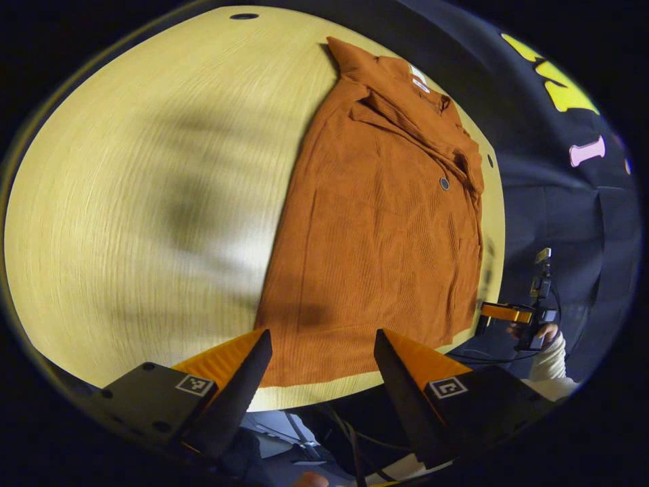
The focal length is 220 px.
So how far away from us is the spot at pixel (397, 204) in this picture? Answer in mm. 211 millimeters.
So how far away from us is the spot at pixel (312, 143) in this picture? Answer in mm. 154 millimeters.
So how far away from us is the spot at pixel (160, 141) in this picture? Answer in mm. 102 millimeters.
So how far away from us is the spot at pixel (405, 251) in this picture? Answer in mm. 217 millimeters.
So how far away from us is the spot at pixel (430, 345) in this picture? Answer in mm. 251 millimeters.
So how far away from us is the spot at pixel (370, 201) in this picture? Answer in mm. 191 millimeters.
